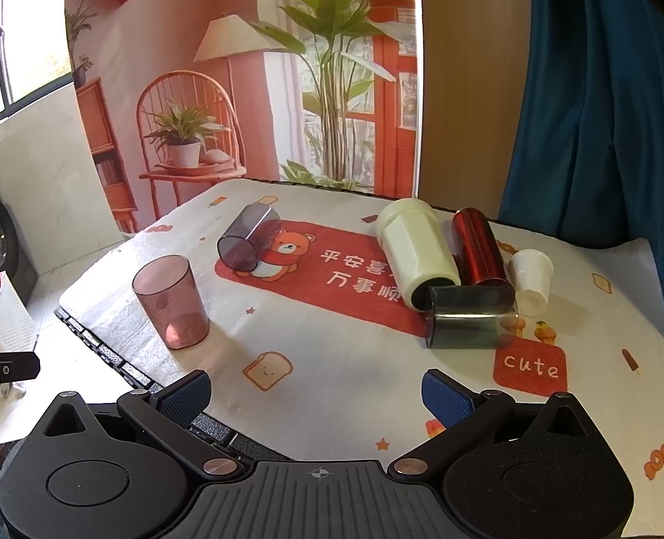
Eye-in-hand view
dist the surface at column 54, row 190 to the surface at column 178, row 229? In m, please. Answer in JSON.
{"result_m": 1.416}

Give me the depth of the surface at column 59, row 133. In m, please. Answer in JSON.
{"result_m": 1.112}

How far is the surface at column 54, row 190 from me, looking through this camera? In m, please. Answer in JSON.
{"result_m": 1.241}

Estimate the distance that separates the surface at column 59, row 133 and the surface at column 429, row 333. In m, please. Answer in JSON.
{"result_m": 1.850}

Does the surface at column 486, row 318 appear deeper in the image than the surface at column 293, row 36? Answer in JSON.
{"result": false}

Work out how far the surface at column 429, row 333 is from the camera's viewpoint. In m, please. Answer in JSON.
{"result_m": 0.322}

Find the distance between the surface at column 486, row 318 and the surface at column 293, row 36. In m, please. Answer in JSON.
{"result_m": 0.766}

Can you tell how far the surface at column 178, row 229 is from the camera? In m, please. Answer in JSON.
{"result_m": 0.578}

